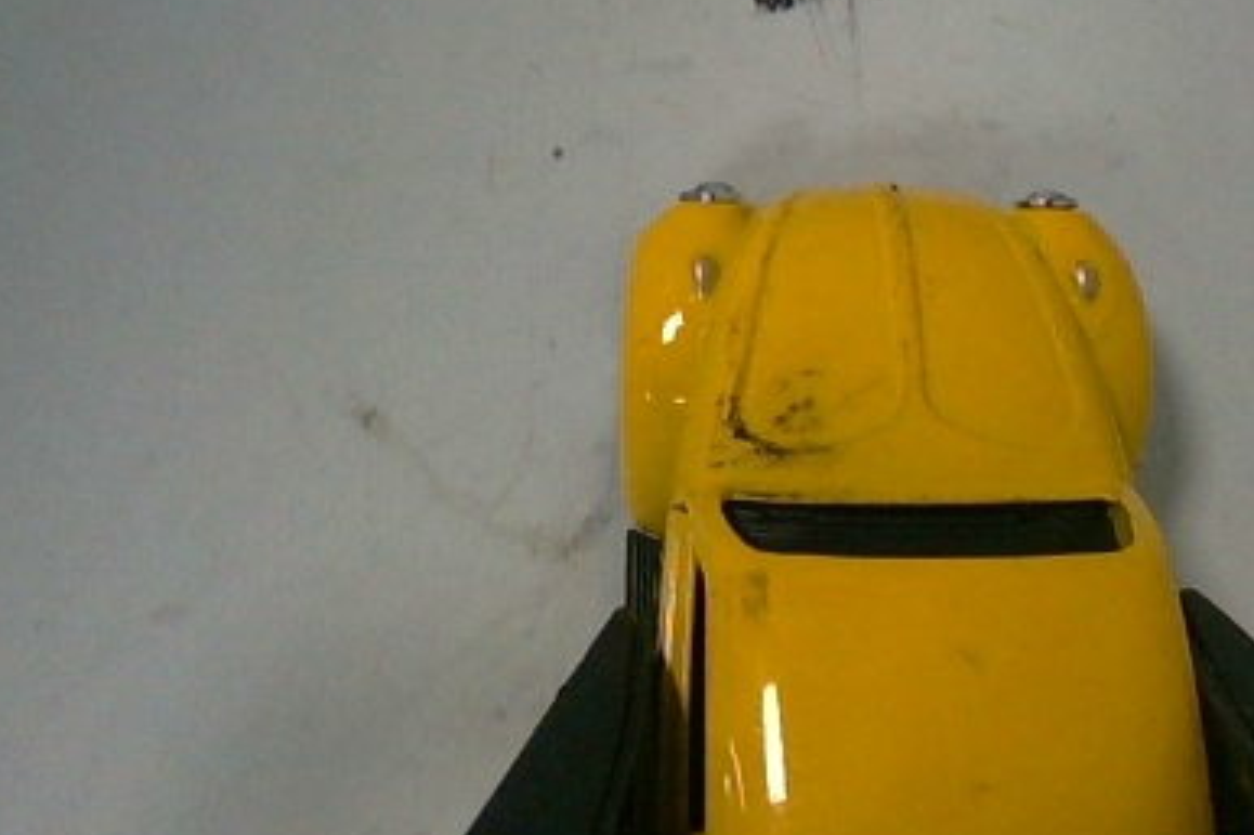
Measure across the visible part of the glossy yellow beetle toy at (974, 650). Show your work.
Actual size ≈ 3.5 cm
Edges: (664, 657), (1187, 646)
Size in pixels = sqrt((1187 - 664)^2 + (657 - 646)^2) = 523 px
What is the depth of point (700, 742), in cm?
8.7
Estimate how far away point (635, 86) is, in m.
0.146
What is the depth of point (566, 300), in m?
0.136
